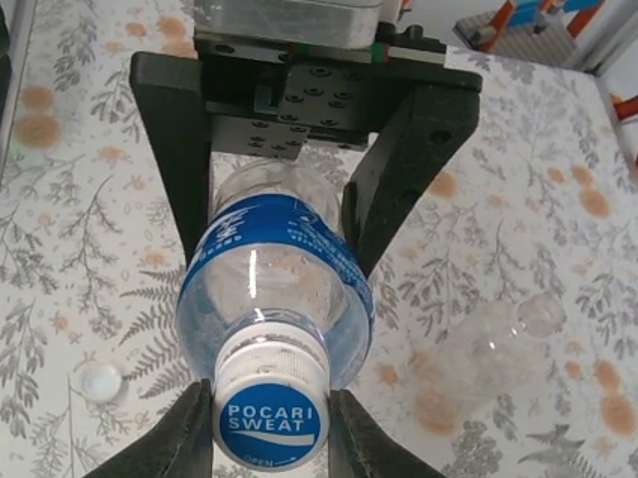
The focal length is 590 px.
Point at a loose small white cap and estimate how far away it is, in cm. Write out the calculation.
Pixel: (103, 384)
Edges: (77, 383), (122, 383)
Size in pixels = 122 - 77 = 45 px
Actual size ~ 3.3 cm
Distance = focal length * actual size / size in pixels = 590 * 3.3 / 45 = 43.3 cm
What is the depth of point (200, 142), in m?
0.198
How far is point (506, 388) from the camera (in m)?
0.521
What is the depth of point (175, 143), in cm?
19.9
